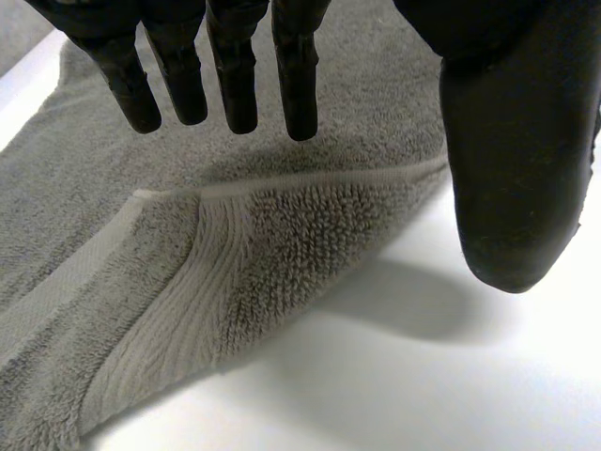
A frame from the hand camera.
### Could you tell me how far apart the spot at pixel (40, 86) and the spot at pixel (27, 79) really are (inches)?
The estimated distance from the spot at pixel (27, 79) to the spot at pixel (40, 86) is 3.4 inches.

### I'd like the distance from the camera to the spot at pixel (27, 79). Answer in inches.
The camera depth at the spot at pixel (27, 79) is 21.1 inches.

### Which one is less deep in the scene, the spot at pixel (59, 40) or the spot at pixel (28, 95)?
Depth-wise, of the spot at pixel (59, 40) and the spot at pixel (28, 95), the nearer is the spot at pixel (28, 95).

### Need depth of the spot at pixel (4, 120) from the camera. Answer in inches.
From the viewpoint of this photo, the spot at pixel (4, 120) is 18.0 inches away.

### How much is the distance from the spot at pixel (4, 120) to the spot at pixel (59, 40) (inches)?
The direct distance between the spot at pixel (4, 120) and the spot at pixel (59, 40) works out to 9.5 inches.

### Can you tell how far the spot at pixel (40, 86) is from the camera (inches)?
The spot at pixel (40, 86) has a depth from the camera of 19.0 inches.

